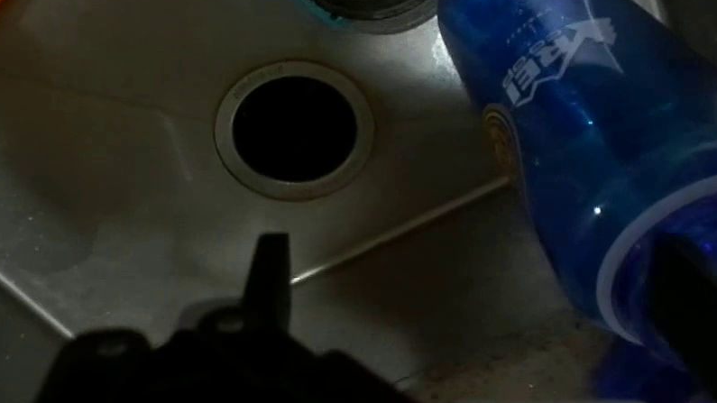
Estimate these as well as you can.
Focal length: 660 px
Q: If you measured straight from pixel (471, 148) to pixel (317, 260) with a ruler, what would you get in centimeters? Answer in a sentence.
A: The vector from pixel (471, 148) to pixel (317, 260) has a length of 15.3 cm.
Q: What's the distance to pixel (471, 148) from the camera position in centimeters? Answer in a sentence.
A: The distance from the camera to pixel (471, 148) is 49.7 cm.
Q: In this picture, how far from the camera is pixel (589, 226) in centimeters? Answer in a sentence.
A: The distance between the lens and pixel (589, 226) is 21.1 cm.
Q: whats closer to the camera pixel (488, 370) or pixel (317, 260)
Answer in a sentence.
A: Between pixel (488, 370) and pixel (317, 260), the one that comes first in depth is pixel (488, 370).
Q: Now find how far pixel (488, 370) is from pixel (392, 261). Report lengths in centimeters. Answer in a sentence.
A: A straight line from pixel (392, 261) to pixel (488, 370) would be 13.3 cm long.
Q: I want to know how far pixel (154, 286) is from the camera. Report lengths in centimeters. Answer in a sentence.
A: Looking through the camera, pixel (154, 286) is about 54.1 cm away.
